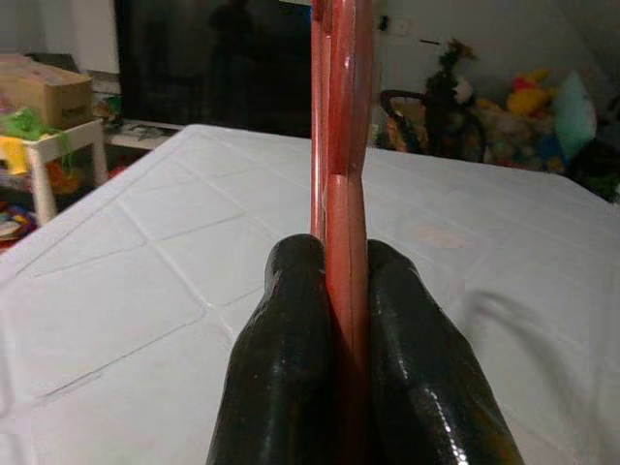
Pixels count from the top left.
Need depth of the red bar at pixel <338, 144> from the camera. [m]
0.080 m
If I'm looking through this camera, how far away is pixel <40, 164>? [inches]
59.8 in
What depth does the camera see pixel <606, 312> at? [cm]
34.6 cm
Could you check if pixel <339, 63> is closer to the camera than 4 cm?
no
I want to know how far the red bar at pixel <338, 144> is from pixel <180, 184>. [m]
0.419 m
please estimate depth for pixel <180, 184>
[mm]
464 mm
